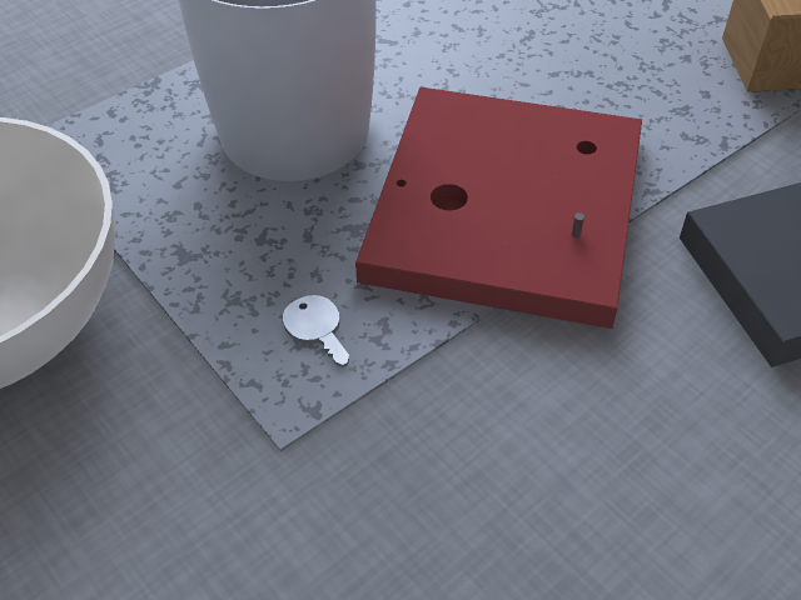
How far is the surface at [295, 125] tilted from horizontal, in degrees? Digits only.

85

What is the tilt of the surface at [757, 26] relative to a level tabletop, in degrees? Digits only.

90

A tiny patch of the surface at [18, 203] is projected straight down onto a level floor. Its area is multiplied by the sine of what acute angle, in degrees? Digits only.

39

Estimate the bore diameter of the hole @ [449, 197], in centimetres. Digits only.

2

